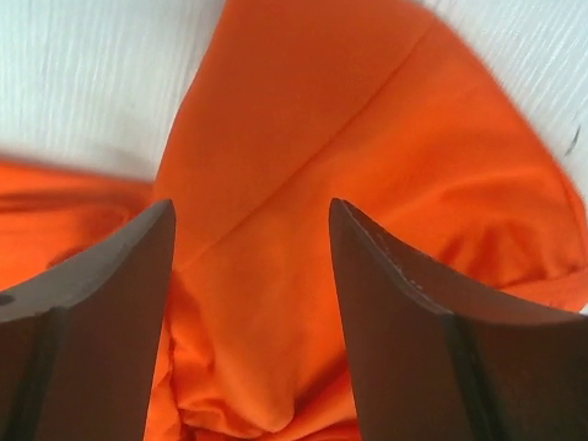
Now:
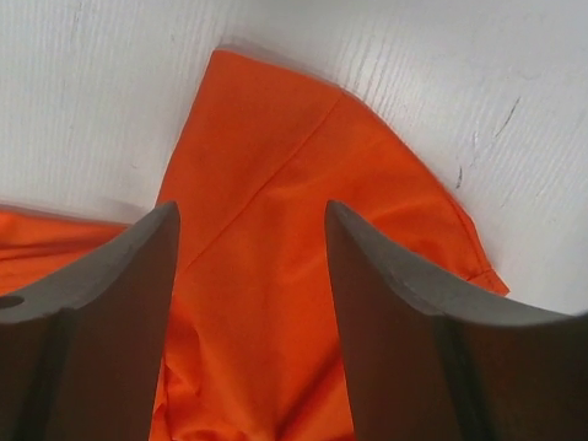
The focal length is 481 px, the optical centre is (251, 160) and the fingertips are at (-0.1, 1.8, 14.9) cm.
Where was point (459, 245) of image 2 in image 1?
[560, 229]
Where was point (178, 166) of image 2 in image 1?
[192, 113]
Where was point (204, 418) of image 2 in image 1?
[215, 388]
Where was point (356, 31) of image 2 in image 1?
out of view
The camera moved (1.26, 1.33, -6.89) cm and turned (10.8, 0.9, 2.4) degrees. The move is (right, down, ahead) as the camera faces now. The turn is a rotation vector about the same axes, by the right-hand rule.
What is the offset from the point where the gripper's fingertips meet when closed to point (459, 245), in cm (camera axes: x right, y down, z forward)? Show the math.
Same point in image 1: (560, 229)
Lens distortion: small
With the camera's turn undone = (560, 229) rotated by (-10.8, -0.9, -2.4) degrees = (567, 310)
Parallax in x = 567 − 459 = 108 px
Pixels from centre = 567 − 251 = 316 px
Depth = (focal length × move right − pixels from centre × move ahead) ÷ parallax = (481 × 1.26 − 316 × (-6.89)) ÷ 108 = (606.06 − (-2177.24)) ÷ 108 = 2783.3 ÷ 108 = 25.8 cm
Right of the camera = (x − centre x) × depth ÷ focal length = (459 − 251) × 25.8 ÷ 481 = 11.2 cm
Down from the camera = (y − centre y) × depth ÷ focal length = (245 − 160) × 25.8 ÷ 481 = 4.6 cm
Offset = (right, down, depth) − fingertips = (11.2, 4.6, 25.8) − (-0.1, 1.8, 14.9) = (11.3, 2.8, 10.9) cm
Between the fingers? no
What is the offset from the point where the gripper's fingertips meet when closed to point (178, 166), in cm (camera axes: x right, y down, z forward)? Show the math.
Same point in image 1: (192, 113)
Lens distortion: small
With the camera's turn undone = (192, 113) rotated by (-10.8, -0.9, -2.4) degrees = (184, 207)
Parallax in y = 207 − 166 = 41 px
Pixels from centre = 207 − 160 = 47 px
Depth = (focal length × move down − pixels from centre × move ahead) ÷ parallax = (481 × 1.33 − 47 × (-6.89)) ÷ 41 = (639.73 − (-323.83)) ÷ 41 = 963.56 ÷ 41 = 23.5 cm
Right of the camera = (x − centre x) × depth ÷ focal length = (178 − 251) × 23.5 ÷ 481 = -3.6 cm
Down from the camera = (y − centre y) × depth ÷ focal length = (166 − 160) × 23.5 ÷ 481 = 0.3 cm
Offset = (right, down, depth) − fingertips = (-3.6, 0.3, 23.5) − (-0.1, 1.8, 14.9) = (-3.5, -1.5, 8.6) cm
Between the fingers? no
